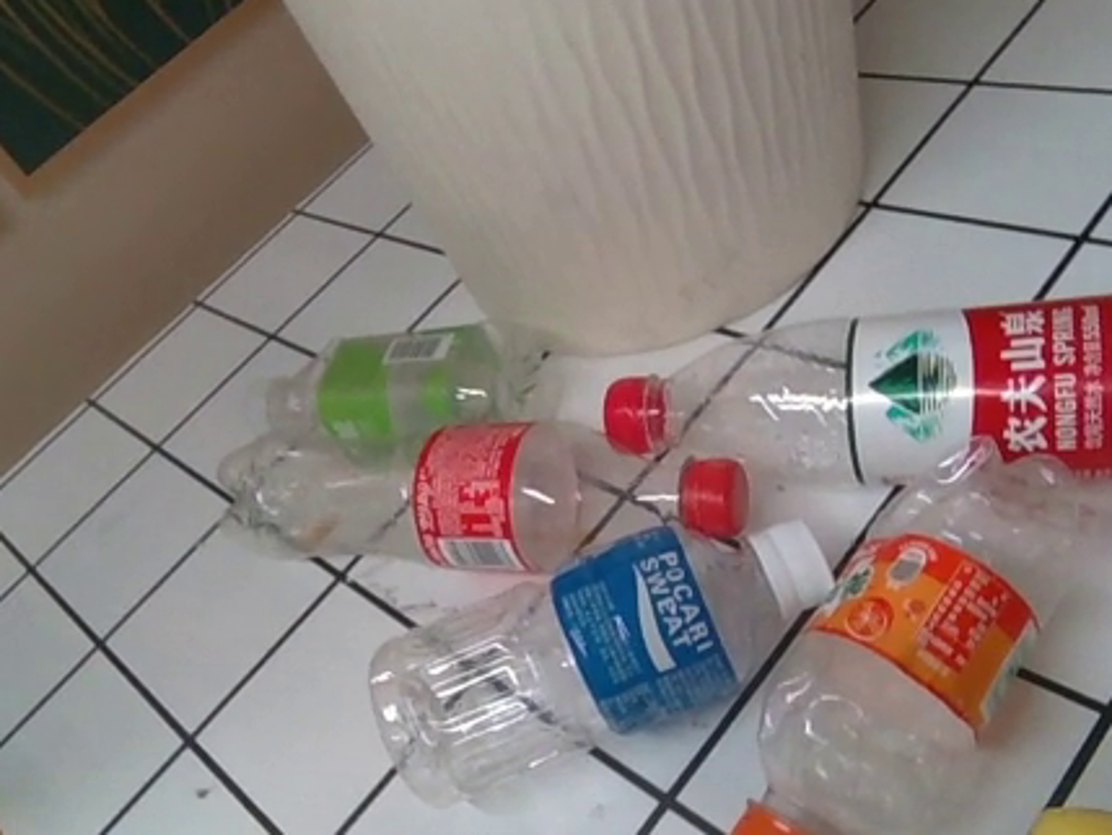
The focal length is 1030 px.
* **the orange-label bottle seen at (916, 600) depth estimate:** 29.9 cm
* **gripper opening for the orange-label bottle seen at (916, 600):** 5.4 cm
